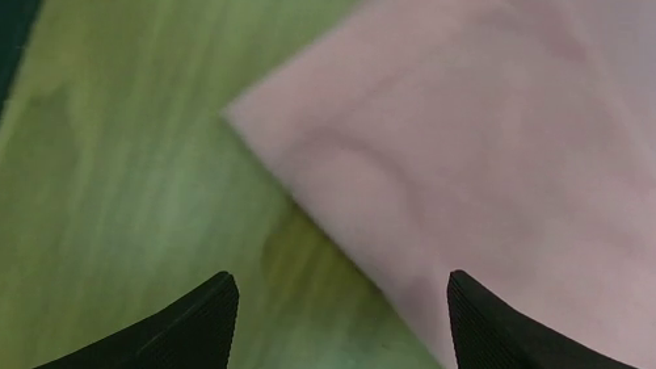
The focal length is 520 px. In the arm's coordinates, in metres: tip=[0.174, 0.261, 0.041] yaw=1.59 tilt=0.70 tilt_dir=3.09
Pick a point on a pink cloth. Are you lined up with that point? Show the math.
Pink cloth: at (541, 114)
Going straight down, the gripper lands at: (338, 261)
Gap right in the image ≈ 0.066 m
Gap up in the image ≈ 0.047 m
Image right, in the arm's axes = (cos(yaw), sin(yaw)) = (cos(1.59), sin(1.59)) = (-0.019, 1.000)
Image up, in the arm's axes = (-sin(yaw), cos(yaw)) = (-1.000, -0.019)
Move = gap right * image right + gap up * image up = 0.066 * (-0.019, 1.000) + 0.047 * (-1.000, -0.019) = (-0.048, 0.065) m
New position = tip + move = (0.174, 0.261) + (-0.048, 0.065) = (0.126, 0.326) m
Length of the move = sqrt((-0.048)^2 + 0.065^2) = 0.081 m
Lined up (within 0.02 m)? 0.081 >= 0.02, so no
